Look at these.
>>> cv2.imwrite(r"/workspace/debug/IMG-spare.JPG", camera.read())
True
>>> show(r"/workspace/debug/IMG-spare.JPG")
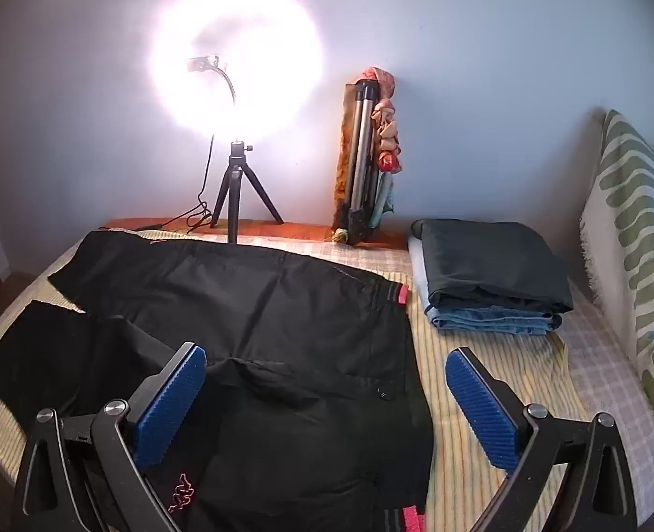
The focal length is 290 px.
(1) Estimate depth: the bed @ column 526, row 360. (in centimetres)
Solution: ~30.7 centimeters
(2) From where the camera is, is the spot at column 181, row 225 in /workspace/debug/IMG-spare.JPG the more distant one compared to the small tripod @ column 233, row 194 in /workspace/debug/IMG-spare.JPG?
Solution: yes
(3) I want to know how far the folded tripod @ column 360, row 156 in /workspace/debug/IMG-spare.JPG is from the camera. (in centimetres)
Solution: ~46.3 centimeters
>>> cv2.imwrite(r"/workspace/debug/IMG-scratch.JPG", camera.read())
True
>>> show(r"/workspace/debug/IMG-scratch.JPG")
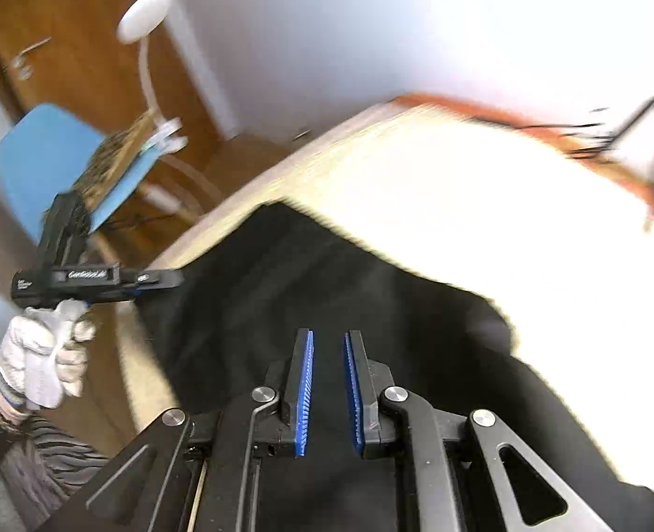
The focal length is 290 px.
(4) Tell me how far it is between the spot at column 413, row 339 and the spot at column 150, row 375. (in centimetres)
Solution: ~23.7 centimeters
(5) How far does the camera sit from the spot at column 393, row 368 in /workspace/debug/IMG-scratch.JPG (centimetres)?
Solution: ~17.6 centimeters
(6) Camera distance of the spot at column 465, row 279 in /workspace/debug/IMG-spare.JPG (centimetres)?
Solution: ~33.2 centimeters
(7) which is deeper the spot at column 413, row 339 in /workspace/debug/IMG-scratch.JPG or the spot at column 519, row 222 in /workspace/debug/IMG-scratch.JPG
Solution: the spot at column 519, row 222 in /workspace/debug/IMG-scratch.JPG
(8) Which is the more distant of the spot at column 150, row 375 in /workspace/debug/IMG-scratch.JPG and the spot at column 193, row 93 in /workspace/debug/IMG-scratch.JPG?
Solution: the spot at column 193, row 93 in /workspace/debug/IMG-scratch.JPG
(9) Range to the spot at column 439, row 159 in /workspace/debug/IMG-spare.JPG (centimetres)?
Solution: ~51.3 centimeters
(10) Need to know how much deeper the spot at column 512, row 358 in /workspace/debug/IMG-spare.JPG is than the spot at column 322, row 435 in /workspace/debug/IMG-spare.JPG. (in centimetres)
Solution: ~9.7 centimeters
